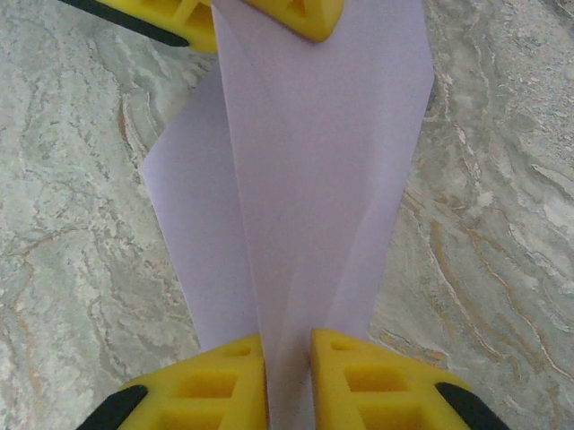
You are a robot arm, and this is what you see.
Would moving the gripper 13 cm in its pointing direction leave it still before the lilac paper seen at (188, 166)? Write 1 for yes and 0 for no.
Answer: 0
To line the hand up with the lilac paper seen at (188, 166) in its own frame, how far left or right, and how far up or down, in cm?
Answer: 3.8 left / 3.2 up
